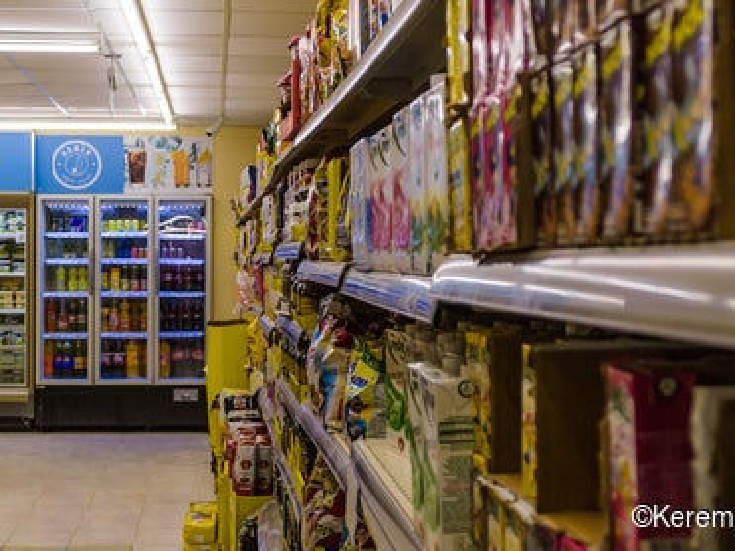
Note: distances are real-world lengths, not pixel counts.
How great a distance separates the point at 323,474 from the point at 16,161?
23.5ft

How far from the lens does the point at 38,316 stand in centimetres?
885

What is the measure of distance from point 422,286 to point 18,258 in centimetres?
824

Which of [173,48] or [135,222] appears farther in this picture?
[135,222]

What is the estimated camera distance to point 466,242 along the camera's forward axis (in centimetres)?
122

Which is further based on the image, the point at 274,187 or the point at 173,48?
the point at 173,48

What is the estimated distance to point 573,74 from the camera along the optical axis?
894mm

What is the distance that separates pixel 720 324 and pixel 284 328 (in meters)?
2.95

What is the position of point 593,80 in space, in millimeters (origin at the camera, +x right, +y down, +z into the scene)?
(192, -168, 842)

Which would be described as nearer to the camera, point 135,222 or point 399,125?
point 399,125

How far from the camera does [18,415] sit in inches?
349

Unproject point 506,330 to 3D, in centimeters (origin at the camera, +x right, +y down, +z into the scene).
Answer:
(18, 7, 131)

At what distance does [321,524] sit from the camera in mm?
2448

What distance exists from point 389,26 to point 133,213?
801 cm

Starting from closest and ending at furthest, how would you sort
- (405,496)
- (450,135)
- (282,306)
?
(450,135) → (405,496) → (282,306)

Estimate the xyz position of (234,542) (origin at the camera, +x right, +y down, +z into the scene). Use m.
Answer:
(-0.62, 1.24, 4.41)

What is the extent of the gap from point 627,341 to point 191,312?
8.40 m

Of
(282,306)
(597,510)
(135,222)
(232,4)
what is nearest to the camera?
(597,510)

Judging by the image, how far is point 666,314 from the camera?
2.17 ft

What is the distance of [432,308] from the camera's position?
4.34ft

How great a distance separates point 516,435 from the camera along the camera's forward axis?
1.19 meters

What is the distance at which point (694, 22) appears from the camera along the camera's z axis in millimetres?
689

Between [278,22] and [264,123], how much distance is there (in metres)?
3.78
